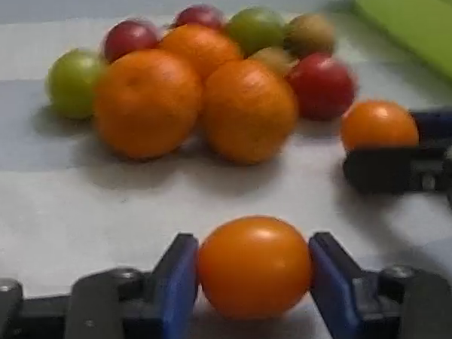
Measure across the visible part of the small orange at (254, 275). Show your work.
Actual size ≈ 2.7 cm
Opposite edges: (254, 216), (254, 319)
Size in the image = 319 - 216 = 103 px
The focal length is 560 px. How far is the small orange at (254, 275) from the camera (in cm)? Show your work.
Depth = focal length * actual size / size in the image = 560 * 2.7 / 103 = 14.7 cm
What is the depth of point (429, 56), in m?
0.31
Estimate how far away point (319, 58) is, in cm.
24.6
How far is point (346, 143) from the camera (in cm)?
21.8
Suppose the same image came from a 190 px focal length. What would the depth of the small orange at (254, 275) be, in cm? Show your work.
Depth = focal length * actual size / size in the image = 190 * 2.7 / 103 = 5.0 cm
